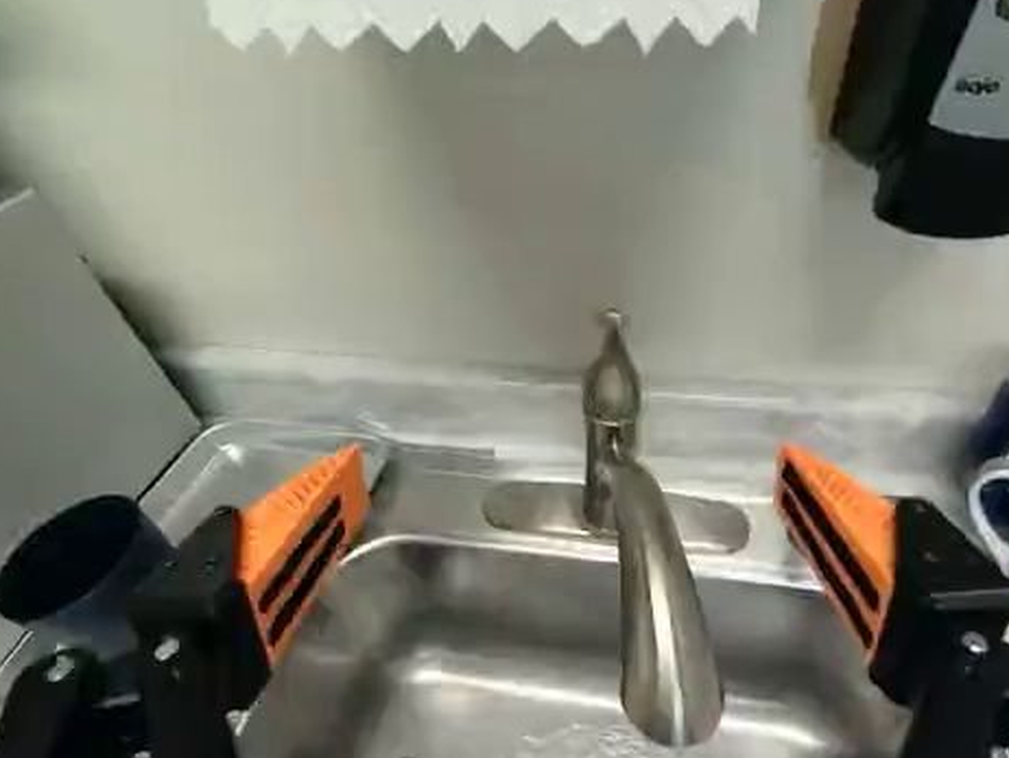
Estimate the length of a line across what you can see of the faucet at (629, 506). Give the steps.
True size ≈ 23.7 cm
Endpoints: (597, 360), (683, 746)
Apparent size = √((683 - 597)² + (746 - 360)²) = 395 px
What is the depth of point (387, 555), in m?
0.520
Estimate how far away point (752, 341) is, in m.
0.497
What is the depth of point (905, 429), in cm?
50.2
